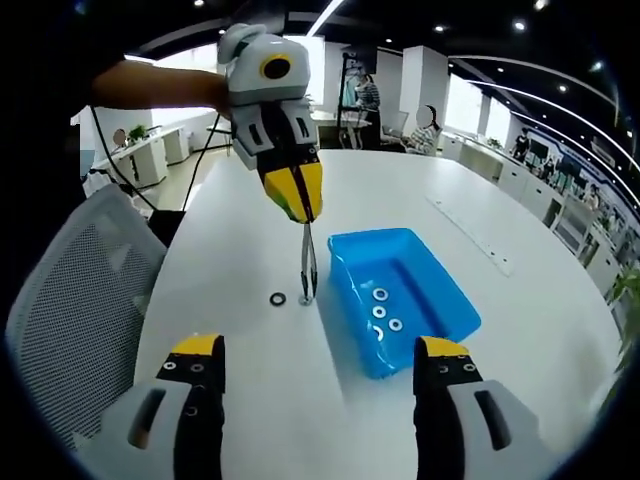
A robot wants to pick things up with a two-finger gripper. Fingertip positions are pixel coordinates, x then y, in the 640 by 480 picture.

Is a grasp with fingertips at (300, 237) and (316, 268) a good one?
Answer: Yes

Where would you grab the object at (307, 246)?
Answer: [[299, 243], [319, 258]]

